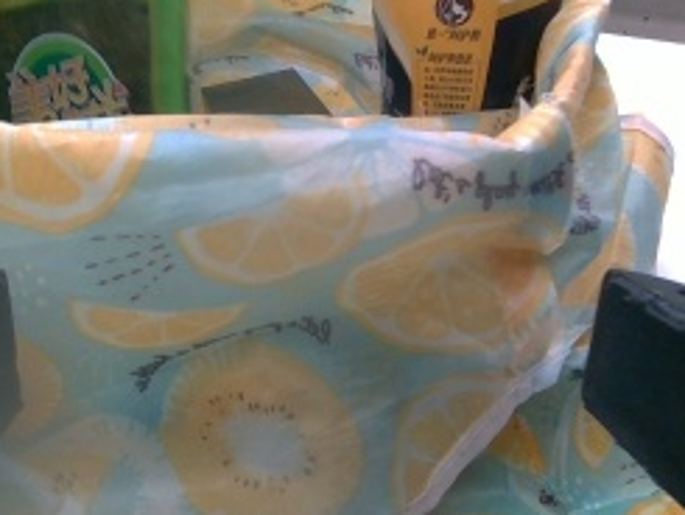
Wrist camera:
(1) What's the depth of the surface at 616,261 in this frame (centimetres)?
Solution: 17.1
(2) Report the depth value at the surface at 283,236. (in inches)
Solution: 4.4
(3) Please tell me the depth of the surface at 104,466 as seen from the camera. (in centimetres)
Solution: 13.0
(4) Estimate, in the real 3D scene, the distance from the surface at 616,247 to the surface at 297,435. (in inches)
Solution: 4.0
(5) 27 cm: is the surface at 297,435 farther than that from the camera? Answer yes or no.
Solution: No.
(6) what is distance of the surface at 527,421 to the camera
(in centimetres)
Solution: 17.4
